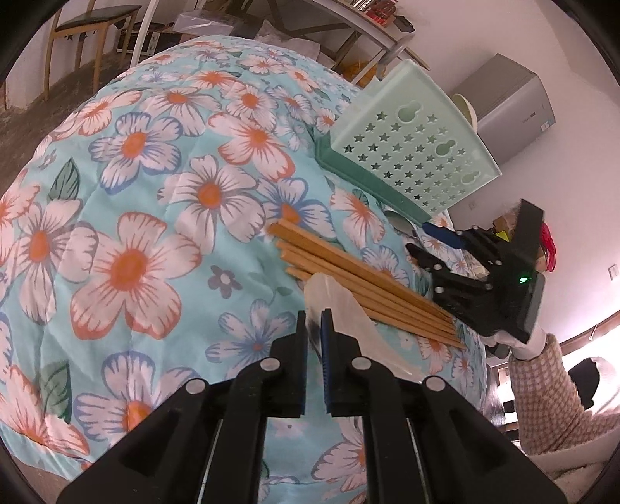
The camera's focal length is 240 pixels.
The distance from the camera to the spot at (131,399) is 6.7 centimetres.
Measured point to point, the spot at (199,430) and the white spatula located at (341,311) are 10.2 centimetres apart.
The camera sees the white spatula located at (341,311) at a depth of 13.6 centimetres.
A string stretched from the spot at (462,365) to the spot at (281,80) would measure 40.7 centimetres.
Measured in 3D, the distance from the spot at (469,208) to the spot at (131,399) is 241.9 centimetres.
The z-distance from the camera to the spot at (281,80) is 23.3 centimetres.
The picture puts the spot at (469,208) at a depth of 182.6 centimetres.
